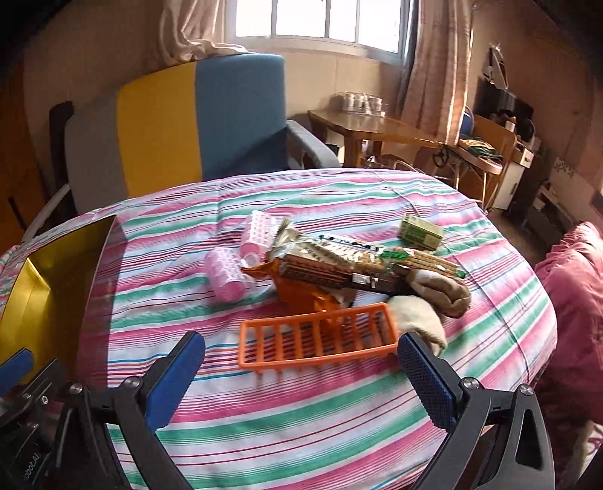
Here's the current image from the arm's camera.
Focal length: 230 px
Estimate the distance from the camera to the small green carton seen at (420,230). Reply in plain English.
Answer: Close to 31.4 centimeters.
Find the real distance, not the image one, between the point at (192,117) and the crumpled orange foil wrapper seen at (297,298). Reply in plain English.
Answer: I'd say 90.4 centimeters.
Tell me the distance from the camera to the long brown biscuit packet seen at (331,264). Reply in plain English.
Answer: Looks like 20.6 centimeters.
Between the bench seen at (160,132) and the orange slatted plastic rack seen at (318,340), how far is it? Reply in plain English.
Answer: ~98.6 centimeters
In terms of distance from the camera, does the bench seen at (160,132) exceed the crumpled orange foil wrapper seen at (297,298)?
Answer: Yes.
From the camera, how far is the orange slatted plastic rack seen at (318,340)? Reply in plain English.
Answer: It's roughly 20.8 centimeters from the lens.
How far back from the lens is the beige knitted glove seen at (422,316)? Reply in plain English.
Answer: 19.1 centimeters from the camera.
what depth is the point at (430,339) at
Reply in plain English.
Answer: About 17.3 centimeters.
